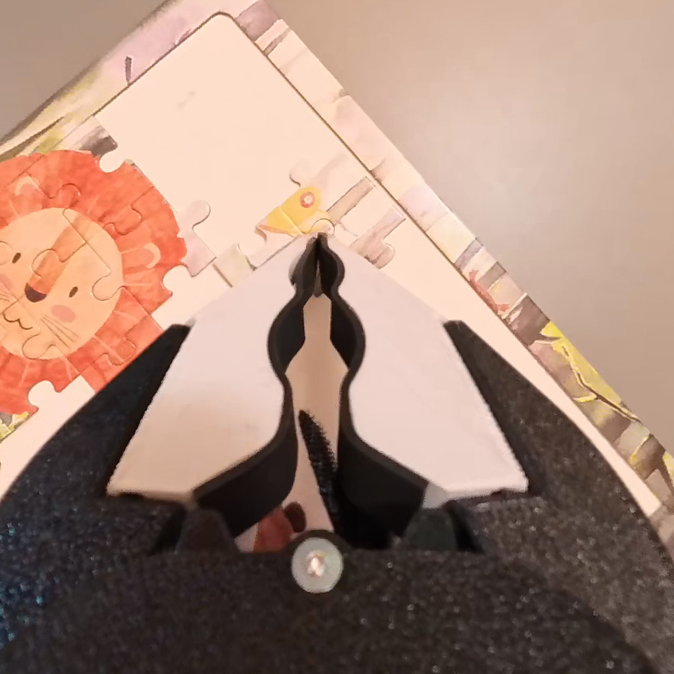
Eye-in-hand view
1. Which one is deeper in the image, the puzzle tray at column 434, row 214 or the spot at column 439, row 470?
The puzzle tray at column 434, row 214
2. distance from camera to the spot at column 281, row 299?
About 10.1 cm
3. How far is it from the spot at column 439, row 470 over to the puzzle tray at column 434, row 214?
About 11.0 cm
